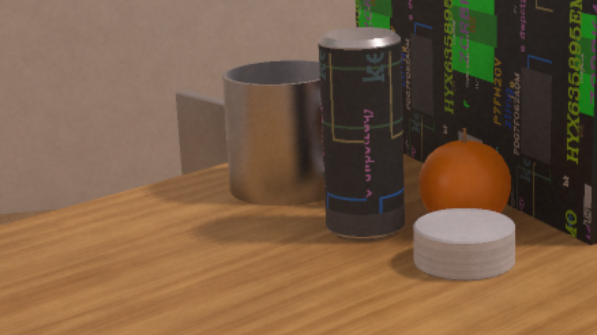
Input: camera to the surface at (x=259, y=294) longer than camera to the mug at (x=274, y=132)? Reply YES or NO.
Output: NO.
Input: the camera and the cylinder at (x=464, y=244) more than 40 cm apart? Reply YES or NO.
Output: YES.
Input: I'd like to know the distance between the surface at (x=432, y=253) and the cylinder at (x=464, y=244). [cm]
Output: About 2.1 cm.
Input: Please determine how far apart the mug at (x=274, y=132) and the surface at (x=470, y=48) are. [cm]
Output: About 15.3 cm.
